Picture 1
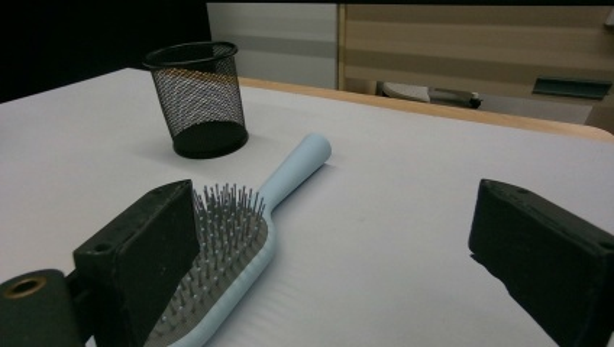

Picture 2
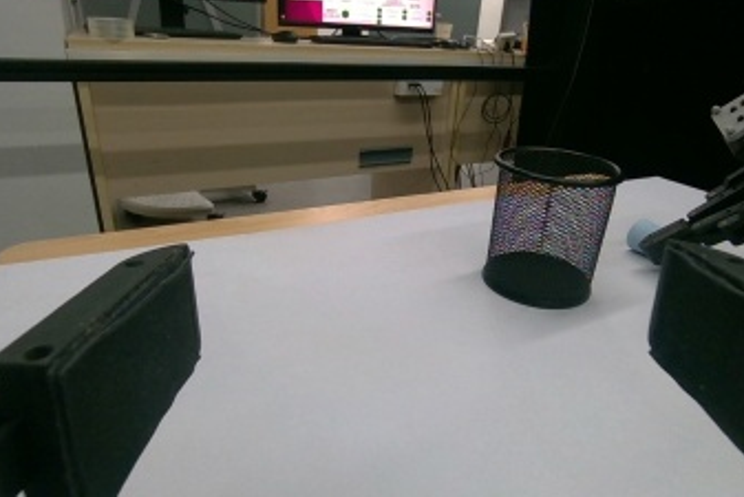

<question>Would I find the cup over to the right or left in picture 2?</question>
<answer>right</answer>
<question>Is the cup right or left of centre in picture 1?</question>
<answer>left</answer>
